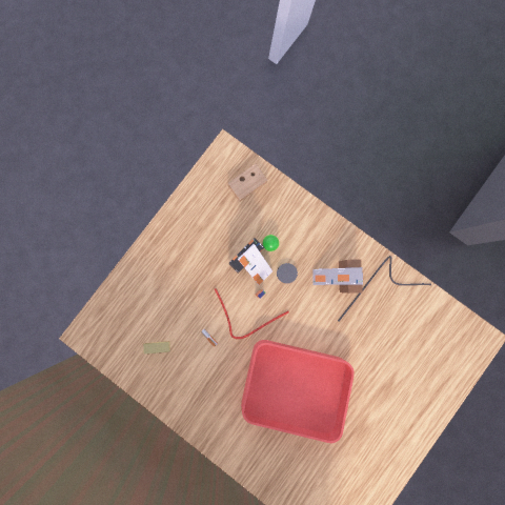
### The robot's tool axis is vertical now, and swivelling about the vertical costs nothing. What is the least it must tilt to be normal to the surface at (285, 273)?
1°.

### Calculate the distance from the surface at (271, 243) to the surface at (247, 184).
17 cm.

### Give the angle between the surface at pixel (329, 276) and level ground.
46°.

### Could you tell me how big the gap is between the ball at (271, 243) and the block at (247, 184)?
11 cm.

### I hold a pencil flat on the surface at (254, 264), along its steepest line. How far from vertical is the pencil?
35°.

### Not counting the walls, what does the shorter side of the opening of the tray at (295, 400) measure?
18 cm.

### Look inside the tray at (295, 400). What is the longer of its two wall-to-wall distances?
23 cm.

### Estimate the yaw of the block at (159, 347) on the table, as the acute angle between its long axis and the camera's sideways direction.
6°.

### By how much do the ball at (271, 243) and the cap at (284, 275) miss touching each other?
4 cm.

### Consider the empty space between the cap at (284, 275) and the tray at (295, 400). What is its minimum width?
15 cm.

